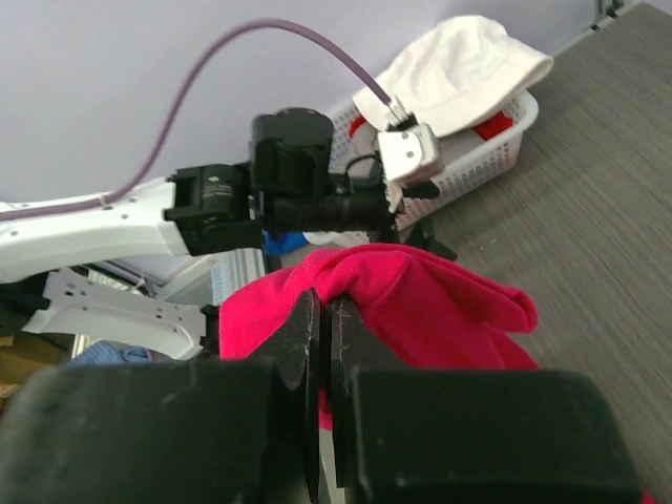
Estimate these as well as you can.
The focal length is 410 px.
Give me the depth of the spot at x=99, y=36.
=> About 538 millimetres
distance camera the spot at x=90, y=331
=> About 466 millimetres
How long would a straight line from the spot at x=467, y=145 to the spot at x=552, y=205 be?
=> About 139 millimetres
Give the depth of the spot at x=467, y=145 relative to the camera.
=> About 574 millimetres
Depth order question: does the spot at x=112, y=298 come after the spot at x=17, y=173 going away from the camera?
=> No
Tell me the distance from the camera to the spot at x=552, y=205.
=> About 541 millimetres
